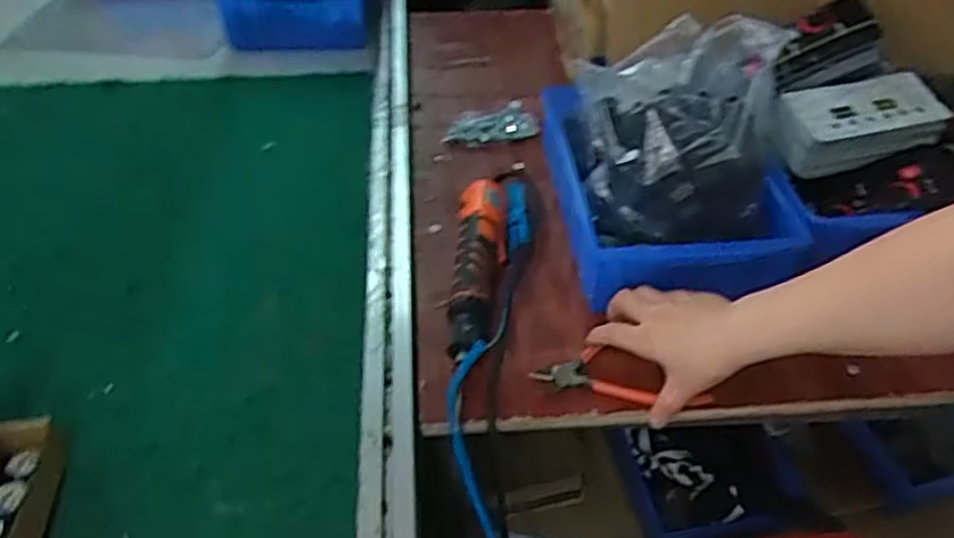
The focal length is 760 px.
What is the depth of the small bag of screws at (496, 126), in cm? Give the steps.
Edges: (442, 140), (538, 119)
True span parallel to the image plane ≈ 12.6 cm
Span in the image = √((538 − 442)² + (140 − 119)²) = 98 px
Depth = focal length × true span ÷ span in the image = 760 × 12.6 ÷ 98 = 97.7 cm
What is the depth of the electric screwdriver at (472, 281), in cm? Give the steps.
Edges: (479, 179), (456, 362)
True span parallel to the image plane ≈ 18.1 cm
Span in the image = √((479 − 456)² + (362 − 179)²) = 184 px
Depth = focal length × true span ÷ span in the image = 760 × 18.1 ÷ 184 = 74.8 cm
